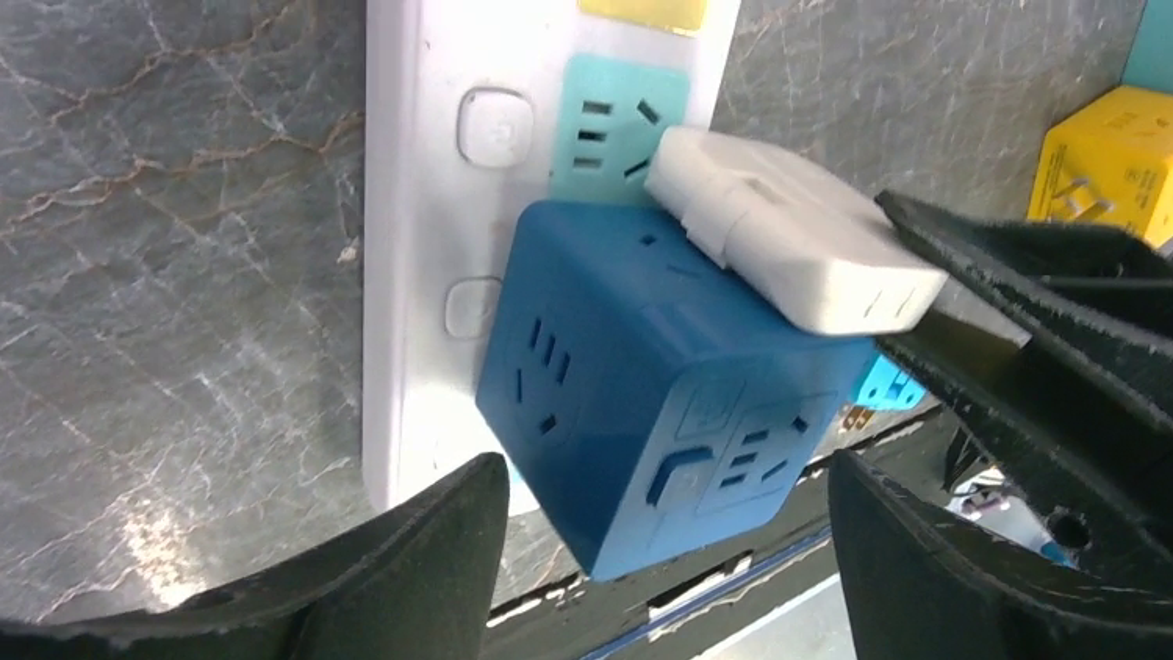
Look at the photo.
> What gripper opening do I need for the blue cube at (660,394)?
about 84 mm
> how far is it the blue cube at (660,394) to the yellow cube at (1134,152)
about 297 mm
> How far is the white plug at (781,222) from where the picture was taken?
about 137 mm
